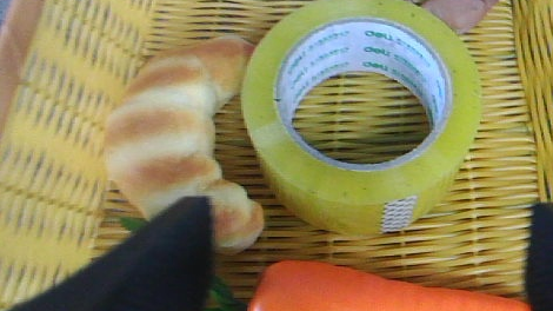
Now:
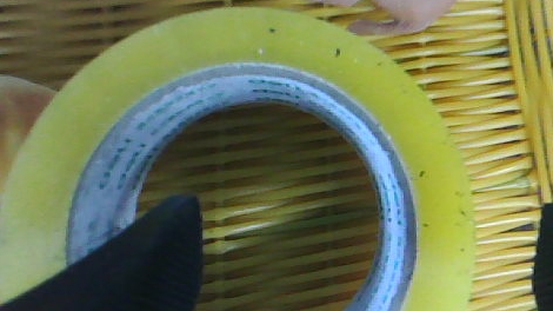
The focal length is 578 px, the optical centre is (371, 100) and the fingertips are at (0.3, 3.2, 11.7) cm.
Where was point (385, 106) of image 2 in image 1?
[436, 40]
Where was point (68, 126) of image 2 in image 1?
[277, 39]
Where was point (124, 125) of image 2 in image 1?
[304, 41]
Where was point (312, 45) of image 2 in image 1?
[400, 11]
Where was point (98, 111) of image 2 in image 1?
[292, 32]
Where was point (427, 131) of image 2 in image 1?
[458, 52]
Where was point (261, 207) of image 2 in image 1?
[361, 128]
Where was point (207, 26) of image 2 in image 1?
[347, 0]
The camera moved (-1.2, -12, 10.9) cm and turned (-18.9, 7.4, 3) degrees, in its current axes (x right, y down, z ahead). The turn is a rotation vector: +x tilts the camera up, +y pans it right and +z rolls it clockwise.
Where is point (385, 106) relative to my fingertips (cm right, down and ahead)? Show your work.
Same point in image 1: (436, 40)
Lens distortion: small
Without the rotation = (436, 40) rotated by (18.9, -7.4, -3) degrees = (354, -168)
Parallax in y = -168 - 106 = -274 px
Pixels from centre = -168 - 100 = -268 px
Depth = (focal length × move down - pixels from centre × move ahead) / parallax = (578 × (-12) - (-268) × 10.9) / (-274) = (-6936 - (-2921.2)) / (-274) = -4014.8 / (-274) = 14.7 cm
Right of the camera = (x - centre x) × depth / focal length = (385 - 371) × 14.7 / 578 = 0.4 cm
Down from the camera = (y - centre y) × depth / focal length = (106 - 100) × 14.7 / 578 = 0.2 cm
From the fingertips = (right, down, depth) - fingertips = (0.4, 0.2, 14.7) - (0.3, 3.2, 11.7) = (0.1, -3.0, 3.0) cm
Would the fingertips close on that exact spot? no
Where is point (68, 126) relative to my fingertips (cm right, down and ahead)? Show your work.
Same point in image 1: (277, 39)
Lens distortion: small
Without the rotation = (277, 39) rotated by (18.9, -7.4, -3) degrees = (175, -166)
Parallax in y = -166 - 126 = -292 px
Pixels from centre = -166 - 100 = -266 px
Depth = (focal length × move down - pixels from centre × move ahead) / parallax = (578 × (-12) - (-266) × 10.9) / (-292) = (-6936 - (-2899.4)) / (-292) = -4036.6 / (-292) = 13.8 cm
Right of the camera = (x - centre x) × depth / focal length = (68 - 371) × 13.8 / 578 = -7.2 cm
Down from the camera = (y - centre y) × depth / focal length = (126 - 100) × 13.8 / 578 = 0.6 cm
From the fingertips = (right, down, depth) - fingertips = (-7.2, 0.6, 13.8) - (0.3, 3.2, 11.7) = (-7.5, -2.6, 2.1) cm
Would the fingertips close on that exact spot? no
